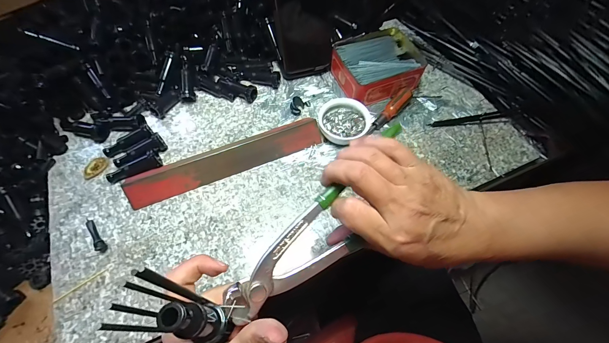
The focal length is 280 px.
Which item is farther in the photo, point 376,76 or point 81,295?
point 376,76

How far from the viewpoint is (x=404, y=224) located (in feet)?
0.642

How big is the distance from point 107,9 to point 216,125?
0.878 ft

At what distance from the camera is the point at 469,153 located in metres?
0.411

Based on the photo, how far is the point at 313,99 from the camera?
17.82 inches

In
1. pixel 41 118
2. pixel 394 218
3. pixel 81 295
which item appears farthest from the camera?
pixel 41 118

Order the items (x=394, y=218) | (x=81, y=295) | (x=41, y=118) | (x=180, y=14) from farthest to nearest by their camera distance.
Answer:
(x=180, y=14) → (x=41, y=118) → (x=81, y=295) → (x=394, y=218)

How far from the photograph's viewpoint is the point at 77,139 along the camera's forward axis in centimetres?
40.9

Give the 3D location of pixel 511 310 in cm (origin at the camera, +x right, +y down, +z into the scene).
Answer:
(72.2, 48.5, 98.4)

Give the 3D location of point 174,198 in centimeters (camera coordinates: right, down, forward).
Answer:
(-16.9, 3.5, 36.6)

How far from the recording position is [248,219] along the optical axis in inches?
13.93

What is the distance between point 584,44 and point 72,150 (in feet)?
2.458

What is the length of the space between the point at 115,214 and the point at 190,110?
181 mm

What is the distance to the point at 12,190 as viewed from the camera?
34.5cm

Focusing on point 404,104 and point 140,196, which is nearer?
point 140,196

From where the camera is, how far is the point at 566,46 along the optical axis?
41.2 centimetres

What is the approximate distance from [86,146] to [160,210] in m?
0.161

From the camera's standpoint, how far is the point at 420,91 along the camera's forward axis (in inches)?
18.35

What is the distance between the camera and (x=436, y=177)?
215 millimetres

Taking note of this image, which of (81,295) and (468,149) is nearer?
(81,295)

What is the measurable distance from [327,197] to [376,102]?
0.283 metres

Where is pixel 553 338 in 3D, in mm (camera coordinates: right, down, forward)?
(826, 554, 938)

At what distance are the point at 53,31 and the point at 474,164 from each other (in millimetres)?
647
